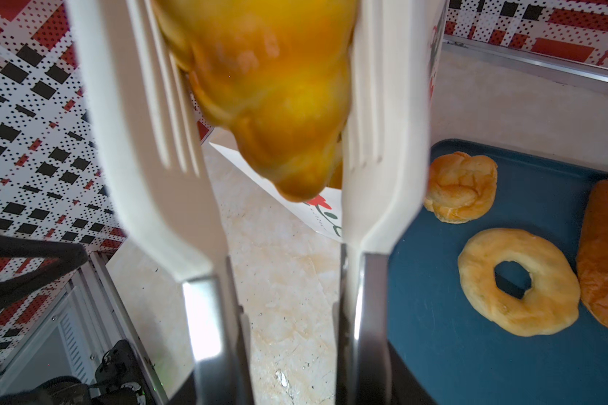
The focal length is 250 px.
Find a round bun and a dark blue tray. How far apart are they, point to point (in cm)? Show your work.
Round bun: at (537, 315), depth ≈ 24.7 cm
Dark blue tray: at (471, 363), depth ≈ 27.1 cm
Difference in the image plane ≈ 7.9 cm
Depth difference = 27.1 - 24.7 = 2.4 cm
Total distance = sqrt(difference in the image plane^2 + depth difference^2) = sqrt(7.9^2 + 2.4^2) = 8.3 cm
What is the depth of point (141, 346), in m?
0.429
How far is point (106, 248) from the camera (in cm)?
57.4
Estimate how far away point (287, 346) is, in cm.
34.8
